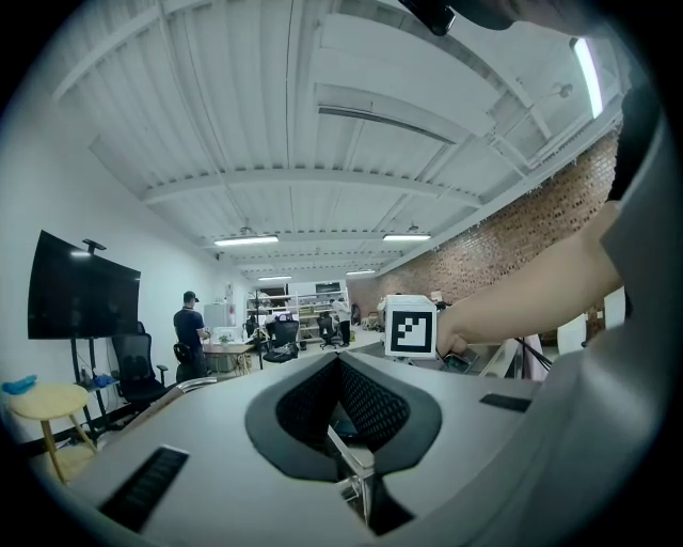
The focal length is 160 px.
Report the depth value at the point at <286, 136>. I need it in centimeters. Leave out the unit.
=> 137.3
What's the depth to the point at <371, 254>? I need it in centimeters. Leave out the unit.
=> 493.3
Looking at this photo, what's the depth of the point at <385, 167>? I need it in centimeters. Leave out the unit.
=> 203.1
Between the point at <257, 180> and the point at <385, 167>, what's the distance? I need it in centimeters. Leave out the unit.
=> 173.4
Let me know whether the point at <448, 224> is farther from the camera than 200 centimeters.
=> yes
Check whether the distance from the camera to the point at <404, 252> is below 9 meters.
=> yes
